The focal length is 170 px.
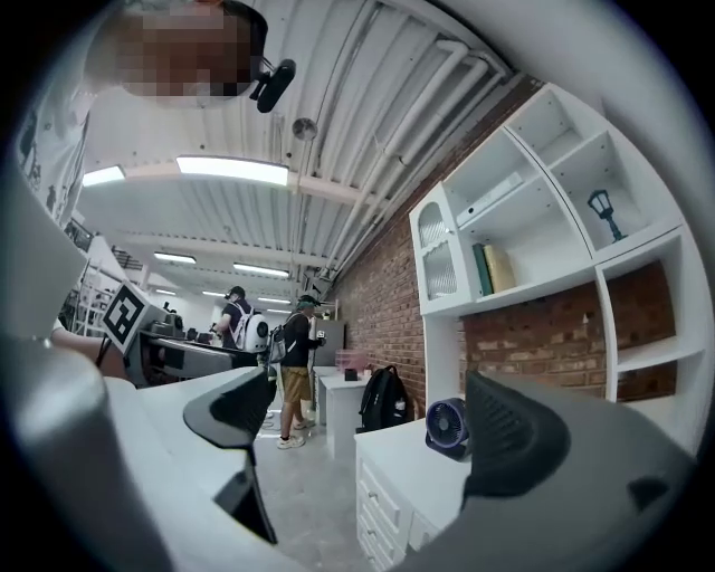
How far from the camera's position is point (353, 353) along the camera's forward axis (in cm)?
222.6

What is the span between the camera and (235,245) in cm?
316.5

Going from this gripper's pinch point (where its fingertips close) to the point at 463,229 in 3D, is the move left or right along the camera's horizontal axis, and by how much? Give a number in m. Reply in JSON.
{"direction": "right", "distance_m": 0.471}

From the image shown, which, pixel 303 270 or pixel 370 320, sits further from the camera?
pixel 303 270

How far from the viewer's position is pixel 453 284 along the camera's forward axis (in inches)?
27.24

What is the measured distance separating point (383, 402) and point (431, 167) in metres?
2.058

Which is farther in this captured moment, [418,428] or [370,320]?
[370,320]

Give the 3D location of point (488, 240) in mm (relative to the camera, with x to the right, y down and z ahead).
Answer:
(643, -229, 709)

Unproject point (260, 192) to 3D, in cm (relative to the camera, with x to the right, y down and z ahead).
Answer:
(-139.7, -132.9, 201.5)

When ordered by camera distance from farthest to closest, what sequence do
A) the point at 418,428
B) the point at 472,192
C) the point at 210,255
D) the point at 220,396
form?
the point at 210,255, the point at 472,192, the point at 418,428, the point at 220,396

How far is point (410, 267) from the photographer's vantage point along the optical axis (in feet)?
5.078

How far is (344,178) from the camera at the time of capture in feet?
6.140

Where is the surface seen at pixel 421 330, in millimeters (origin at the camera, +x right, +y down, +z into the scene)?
(501, 352, 1298)

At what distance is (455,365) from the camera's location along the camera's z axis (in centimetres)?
82.6

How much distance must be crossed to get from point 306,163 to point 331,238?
1581 mm

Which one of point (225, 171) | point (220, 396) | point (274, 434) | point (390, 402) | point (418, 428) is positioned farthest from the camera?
point (274, 434)

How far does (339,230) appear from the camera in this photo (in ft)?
9.543

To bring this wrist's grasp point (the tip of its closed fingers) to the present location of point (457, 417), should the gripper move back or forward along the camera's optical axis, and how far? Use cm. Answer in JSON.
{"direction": "forward", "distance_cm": 31.0}

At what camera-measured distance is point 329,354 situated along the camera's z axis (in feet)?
9.296

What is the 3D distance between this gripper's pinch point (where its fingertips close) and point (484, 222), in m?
0.802

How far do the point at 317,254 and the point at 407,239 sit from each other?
251.2cm

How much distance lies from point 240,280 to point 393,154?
486.7cm

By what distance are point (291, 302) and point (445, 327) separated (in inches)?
174.66

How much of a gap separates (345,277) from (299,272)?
1457 millimetres

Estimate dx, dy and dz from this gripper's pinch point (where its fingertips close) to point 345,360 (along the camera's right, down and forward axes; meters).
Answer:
(-0.180, 0.942, 2.061)

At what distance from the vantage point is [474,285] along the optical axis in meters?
0.608

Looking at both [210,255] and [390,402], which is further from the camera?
[210,255]
